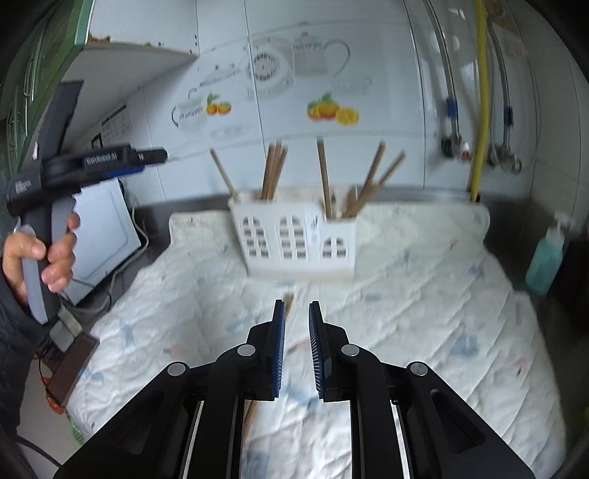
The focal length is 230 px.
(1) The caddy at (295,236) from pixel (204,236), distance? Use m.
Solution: Roughly 0.306m in a straight line.
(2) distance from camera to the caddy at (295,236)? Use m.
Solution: 0.337m, roughly.
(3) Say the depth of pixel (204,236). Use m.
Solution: Maybe 0.543m.
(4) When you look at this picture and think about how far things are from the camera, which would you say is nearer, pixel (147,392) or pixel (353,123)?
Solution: Pixel (147,392), I think.
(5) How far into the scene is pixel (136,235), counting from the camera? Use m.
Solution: Looks like 0.562m.
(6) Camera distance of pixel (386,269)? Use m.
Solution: It's roughly 0.375m from the lens.
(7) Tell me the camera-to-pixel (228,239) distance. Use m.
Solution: Roughly 0.526m from the viewpoint.
